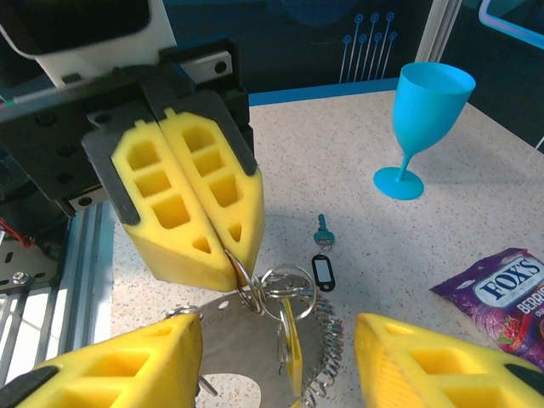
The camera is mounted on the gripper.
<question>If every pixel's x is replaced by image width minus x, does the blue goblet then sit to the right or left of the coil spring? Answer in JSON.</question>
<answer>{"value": "left"}</answer>
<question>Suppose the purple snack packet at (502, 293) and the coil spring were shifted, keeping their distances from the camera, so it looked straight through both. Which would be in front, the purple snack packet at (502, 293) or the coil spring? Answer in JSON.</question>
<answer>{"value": "the coil spring"}</answer>
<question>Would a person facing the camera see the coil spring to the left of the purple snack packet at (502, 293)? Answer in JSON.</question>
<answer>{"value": "no"}</answer>
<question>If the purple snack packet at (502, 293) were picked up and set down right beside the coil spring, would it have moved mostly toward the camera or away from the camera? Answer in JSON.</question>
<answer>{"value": "toward the camera"}</answer>
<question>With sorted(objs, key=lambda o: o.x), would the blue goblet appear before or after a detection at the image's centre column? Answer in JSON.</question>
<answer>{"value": "after"}</answer>
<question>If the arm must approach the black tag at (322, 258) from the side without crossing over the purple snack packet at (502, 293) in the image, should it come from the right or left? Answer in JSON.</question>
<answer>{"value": "left"}</answer>
